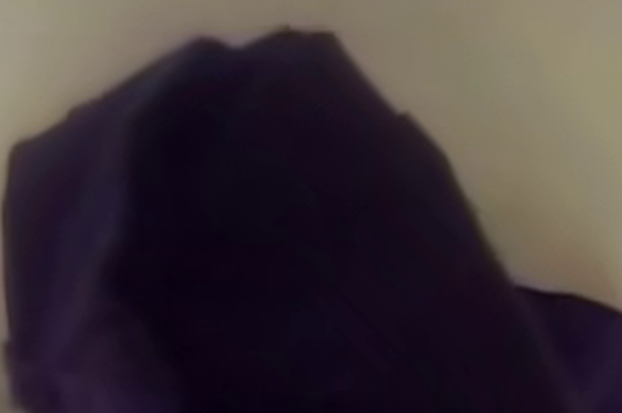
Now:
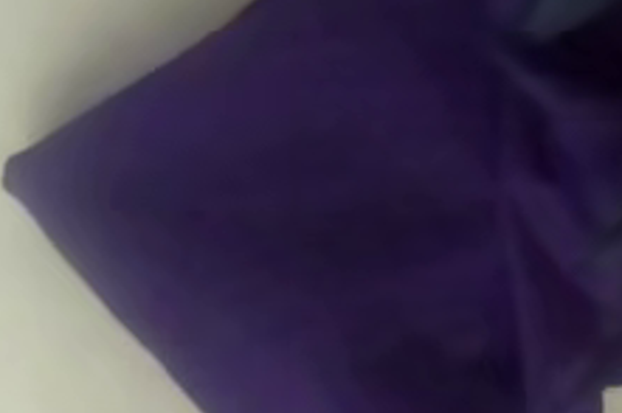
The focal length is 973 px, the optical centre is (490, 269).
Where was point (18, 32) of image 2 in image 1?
out of view
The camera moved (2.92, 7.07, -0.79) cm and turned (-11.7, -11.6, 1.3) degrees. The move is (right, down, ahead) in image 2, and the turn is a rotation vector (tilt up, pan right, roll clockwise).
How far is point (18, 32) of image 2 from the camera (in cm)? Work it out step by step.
Match in image 1: out of view, so can't triangulate
Depth ≈ 33.0 cm
